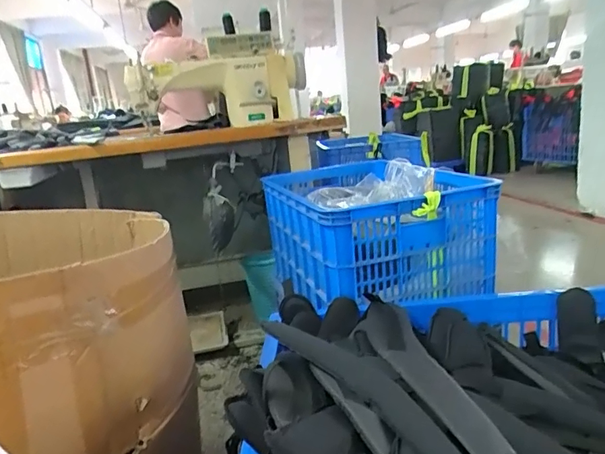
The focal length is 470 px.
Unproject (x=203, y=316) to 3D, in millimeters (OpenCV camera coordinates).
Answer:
(-367, 334, 1742)

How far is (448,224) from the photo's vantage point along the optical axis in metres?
1.02

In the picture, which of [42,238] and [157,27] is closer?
[42,238]

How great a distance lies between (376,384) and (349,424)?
96 mm

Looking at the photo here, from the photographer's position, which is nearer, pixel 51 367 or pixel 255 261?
pixel 51 367

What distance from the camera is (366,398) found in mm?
558

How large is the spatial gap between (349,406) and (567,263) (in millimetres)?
2218

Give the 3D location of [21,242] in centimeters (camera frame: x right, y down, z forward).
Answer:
(-59.4, 3.4, 99.2)

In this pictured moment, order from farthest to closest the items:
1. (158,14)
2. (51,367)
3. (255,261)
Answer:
(158,14)
(255,261)
(51,367)

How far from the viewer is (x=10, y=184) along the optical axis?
1.31 m

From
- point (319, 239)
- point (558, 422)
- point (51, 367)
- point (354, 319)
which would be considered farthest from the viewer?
point (319, 239)

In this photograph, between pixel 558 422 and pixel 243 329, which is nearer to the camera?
pixel 558 422

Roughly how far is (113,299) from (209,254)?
1.19 meters

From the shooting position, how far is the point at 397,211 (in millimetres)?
904

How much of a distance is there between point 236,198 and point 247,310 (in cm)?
43.8

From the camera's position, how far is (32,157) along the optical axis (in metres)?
1.29

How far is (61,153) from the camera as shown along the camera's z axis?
1.28 m

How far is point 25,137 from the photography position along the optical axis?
139.6cm

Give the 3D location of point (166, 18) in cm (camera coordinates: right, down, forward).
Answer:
(-75.3, -115.2, 258.7)

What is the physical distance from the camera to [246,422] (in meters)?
0.57

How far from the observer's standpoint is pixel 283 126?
1.44m

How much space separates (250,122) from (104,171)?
530mm

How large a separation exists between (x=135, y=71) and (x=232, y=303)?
901mm
